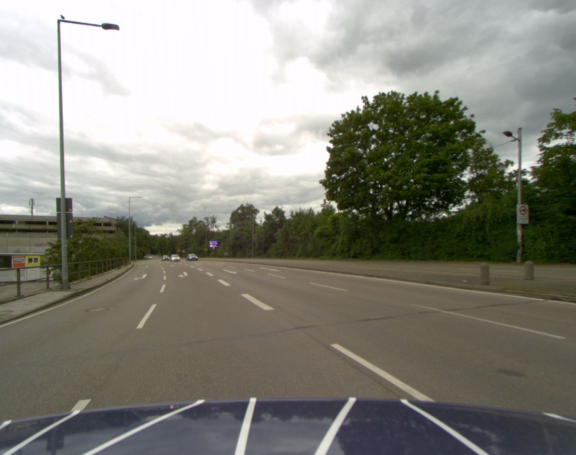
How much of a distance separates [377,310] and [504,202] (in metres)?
18.5

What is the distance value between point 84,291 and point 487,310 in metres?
14.3

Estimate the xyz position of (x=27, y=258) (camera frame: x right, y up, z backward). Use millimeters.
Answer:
(-55652, -6488, -56225)

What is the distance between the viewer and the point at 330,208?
155ft

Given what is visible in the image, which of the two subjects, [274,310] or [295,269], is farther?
[295,269]

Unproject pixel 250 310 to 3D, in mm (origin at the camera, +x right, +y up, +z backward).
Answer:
(-1063, -2307, -7892)

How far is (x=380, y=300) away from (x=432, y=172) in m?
18.6

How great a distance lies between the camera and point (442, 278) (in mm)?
13741

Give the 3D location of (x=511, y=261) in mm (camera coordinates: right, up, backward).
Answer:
(14255, -2296, -20798)

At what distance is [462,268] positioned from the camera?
772 inches

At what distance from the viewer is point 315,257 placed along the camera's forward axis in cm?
4073

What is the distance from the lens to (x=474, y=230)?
23.3 meters

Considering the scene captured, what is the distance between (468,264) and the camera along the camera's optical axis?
2213 centimetres

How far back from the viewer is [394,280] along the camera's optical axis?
13.5 meters

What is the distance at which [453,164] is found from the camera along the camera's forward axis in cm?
2379

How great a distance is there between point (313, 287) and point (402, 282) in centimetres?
380

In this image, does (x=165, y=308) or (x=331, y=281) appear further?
(x=331, y=281)

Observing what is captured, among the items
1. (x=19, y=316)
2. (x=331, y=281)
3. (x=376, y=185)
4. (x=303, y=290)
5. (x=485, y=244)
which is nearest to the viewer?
(x=19, y=316)

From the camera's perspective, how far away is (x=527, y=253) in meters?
20.6

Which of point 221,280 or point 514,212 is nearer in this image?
point 221,280

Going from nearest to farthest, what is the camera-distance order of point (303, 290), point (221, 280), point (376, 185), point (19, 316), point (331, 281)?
point (19, 316) < point (303, 290) < point (331, 281) < point (221, 280) < point (376, 185)

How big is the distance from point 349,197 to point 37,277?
221 ft

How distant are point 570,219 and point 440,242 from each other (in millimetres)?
8060
